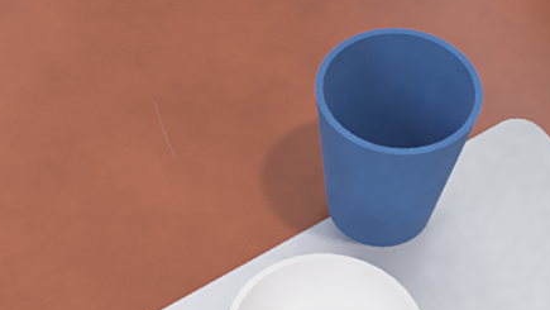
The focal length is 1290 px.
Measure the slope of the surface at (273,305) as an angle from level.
39°.
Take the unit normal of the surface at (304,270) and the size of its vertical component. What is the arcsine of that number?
29°.
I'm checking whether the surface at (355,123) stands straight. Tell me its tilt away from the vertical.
8°.
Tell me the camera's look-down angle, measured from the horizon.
51°.
